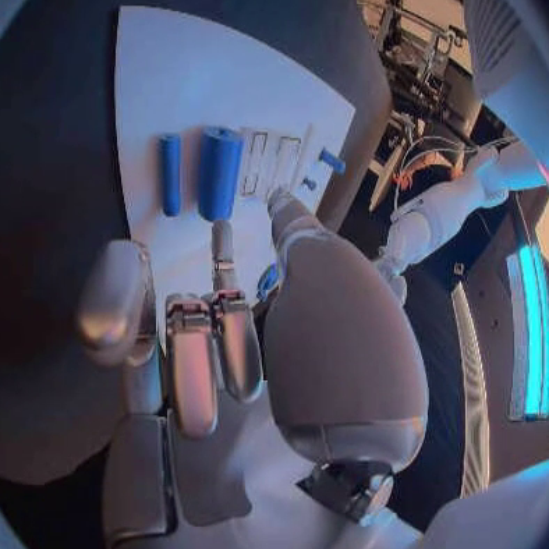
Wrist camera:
Between the spot at (x=303, y=102) and the spot at (x=120, y=135), how far is it?
A) 1 inch B) 4 inches C) 2 inches D) 8 inches
Answer: D)
Estimate how far the spot at (x=252, y=148) lies from the spot at (x=319, y=194) in the physical scene.
A) 22 inches B) 10 inches C) 48 inches D) 105 inches
Answer: B)
What's the front-to-back distance from the spot at (x=252, y=148) to the spot at (x=303, y=102), relative to the camera? A rough figure will do.
Answer: 1 inch
